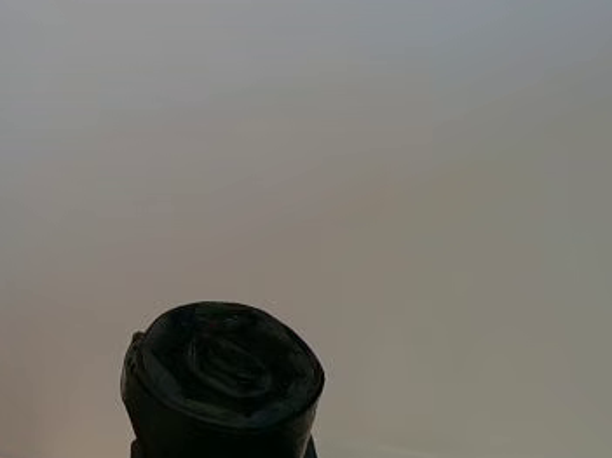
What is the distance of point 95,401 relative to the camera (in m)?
0.497

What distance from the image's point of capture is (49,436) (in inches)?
20.12

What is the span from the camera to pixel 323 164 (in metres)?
0.433

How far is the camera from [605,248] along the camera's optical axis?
1.423 ft

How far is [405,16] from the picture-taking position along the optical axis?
40.6cm

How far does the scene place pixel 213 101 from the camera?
42.7cm

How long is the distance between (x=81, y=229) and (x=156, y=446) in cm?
34.9

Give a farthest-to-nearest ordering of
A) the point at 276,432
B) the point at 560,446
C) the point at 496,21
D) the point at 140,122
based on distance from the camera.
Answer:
the point at 560,446 → the point at 140,122 → the point at 496,21 → the point at 276,432

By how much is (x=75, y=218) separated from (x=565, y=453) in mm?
362

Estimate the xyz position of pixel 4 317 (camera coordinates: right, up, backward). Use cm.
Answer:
(-22.3, -6.6, -48.3)

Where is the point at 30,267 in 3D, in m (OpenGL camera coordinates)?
(-0.197, -0.027, -0.470)

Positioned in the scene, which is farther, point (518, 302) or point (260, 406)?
point (518, 302)

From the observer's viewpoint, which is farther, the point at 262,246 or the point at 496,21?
the point at 262,246

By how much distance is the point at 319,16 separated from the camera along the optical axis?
40.9cm

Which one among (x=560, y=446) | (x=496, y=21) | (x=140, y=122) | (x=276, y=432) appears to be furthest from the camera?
(x=560, y=446)

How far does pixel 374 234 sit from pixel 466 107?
0.306ft

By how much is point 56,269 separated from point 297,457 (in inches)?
14.61

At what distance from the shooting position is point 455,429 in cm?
47.7

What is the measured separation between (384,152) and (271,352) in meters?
0.295

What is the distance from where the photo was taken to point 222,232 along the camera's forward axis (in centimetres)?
45.1

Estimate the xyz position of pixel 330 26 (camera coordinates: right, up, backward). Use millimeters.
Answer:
(13, 118, -410)

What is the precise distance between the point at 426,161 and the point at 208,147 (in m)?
0.134

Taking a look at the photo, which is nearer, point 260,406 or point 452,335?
point 260,406
